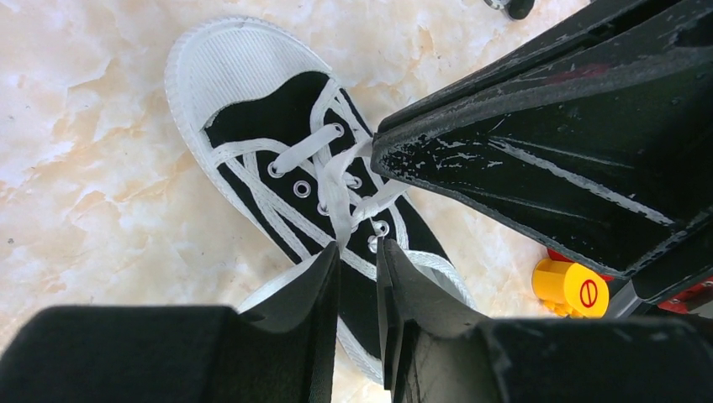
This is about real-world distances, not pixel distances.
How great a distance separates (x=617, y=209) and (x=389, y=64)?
0.661 ft

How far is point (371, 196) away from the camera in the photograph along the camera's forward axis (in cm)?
19.3

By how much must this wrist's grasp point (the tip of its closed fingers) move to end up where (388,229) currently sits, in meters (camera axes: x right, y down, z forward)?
(0.014, -0.005, 0.038)

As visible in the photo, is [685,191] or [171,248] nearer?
[685,191]

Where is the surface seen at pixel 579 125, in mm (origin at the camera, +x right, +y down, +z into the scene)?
(53, -19, 88)

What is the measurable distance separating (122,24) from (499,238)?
29.9 cm

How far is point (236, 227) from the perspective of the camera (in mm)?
216

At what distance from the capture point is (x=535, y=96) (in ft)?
0.270

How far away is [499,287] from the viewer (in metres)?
0.306

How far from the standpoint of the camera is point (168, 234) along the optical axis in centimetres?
20.0

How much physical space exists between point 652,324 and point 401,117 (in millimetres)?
87

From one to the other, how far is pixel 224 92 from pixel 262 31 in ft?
0.132

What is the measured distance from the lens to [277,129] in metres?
0.185

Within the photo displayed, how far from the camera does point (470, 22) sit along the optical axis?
302mm

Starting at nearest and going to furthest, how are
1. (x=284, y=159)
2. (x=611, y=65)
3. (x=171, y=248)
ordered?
(x=611, y=65) → (x=284, y=159) → (x=171, y=248)

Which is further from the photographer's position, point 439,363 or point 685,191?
point 685,191

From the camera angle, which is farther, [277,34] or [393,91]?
[393,91]

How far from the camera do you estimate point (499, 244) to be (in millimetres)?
308

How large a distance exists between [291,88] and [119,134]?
0.095 meters

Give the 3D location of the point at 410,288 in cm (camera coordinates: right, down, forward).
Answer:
(1.3, 2.3, 9.4)

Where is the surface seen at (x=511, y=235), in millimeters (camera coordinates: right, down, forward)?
(129, 29, 314)

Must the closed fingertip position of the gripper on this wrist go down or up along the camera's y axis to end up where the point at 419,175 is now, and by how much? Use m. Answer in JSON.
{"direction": "up", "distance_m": 0.027}

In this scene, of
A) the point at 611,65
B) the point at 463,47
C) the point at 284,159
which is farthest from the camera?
the point at 463,47

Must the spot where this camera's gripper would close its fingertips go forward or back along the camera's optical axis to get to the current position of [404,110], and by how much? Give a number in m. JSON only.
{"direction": "back", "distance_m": 0.038}

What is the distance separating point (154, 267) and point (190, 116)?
0.281 feet

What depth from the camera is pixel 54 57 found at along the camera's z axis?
7.12 inches

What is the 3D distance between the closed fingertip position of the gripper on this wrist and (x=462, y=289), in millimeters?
76
